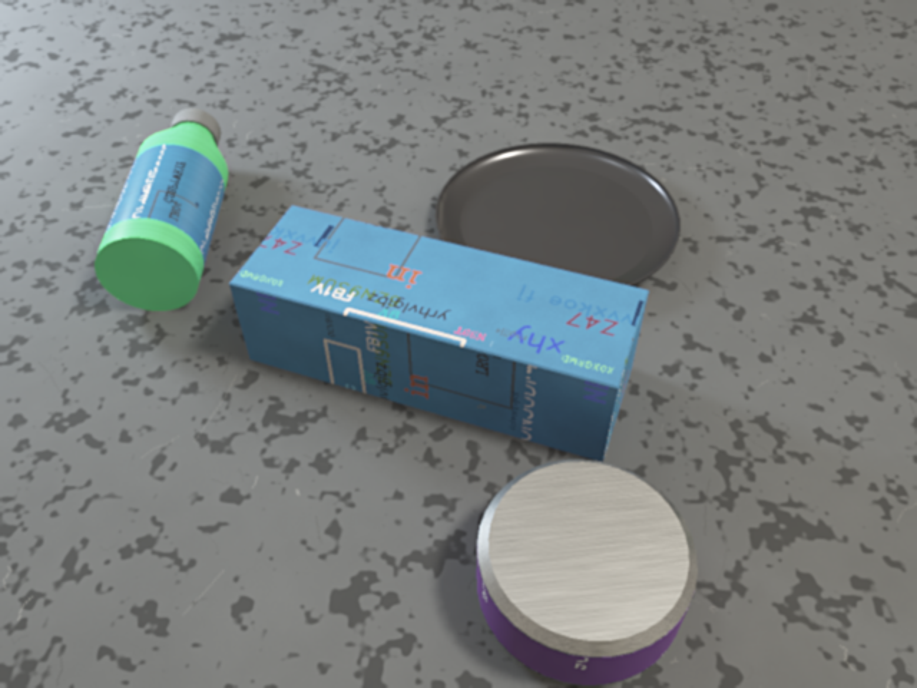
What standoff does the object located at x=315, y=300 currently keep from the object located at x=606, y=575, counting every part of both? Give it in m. ~0.022 meters
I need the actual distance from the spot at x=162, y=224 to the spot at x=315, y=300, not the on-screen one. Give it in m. ~0.106 meters
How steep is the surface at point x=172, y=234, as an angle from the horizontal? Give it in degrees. ~39°
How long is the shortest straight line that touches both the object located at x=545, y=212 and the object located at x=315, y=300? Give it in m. ~0.024 meters
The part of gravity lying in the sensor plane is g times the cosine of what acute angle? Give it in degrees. ~47°
